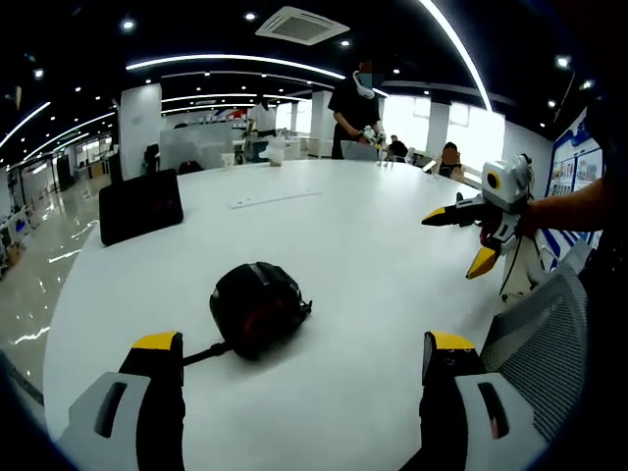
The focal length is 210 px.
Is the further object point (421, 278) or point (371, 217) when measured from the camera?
point (371, 217)

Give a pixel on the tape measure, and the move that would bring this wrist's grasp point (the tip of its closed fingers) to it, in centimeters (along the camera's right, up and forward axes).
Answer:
[257, 305], offset (-4.5, 0.5, 4.5)

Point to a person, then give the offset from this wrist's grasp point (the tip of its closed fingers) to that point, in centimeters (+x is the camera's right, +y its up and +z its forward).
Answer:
[355,112], offset (39.6, 113.5, 136.0)

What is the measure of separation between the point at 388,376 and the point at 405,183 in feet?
3.479

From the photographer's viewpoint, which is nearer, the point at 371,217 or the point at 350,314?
the point at 350,314

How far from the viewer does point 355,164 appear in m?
1.355

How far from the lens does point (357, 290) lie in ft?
0.953

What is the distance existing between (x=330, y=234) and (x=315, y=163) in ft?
3.020

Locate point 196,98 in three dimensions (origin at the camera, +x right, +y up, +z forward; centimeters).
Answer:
(-355.5, 452.2, 476.5)

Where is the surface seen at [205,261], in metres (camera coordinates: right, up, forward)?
(-0.175, -0.036, 0.323)

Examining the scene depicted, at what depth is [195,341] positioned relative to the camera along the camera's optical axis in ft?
0.632

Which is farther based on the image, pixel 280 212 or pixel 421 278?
pixel 280 212

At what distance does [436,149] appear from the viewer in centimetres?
437.6

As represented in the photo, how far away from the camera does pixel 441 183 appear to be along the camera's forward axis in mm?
1211

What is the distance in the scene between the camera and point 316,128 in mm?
5768

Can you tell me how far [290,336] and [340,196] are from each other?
530 millimetres

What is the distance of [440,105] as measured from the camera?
376.5 cm

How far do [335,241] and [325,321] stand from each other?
196 mm

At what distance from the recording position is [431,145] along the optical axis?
445.5 centimetres
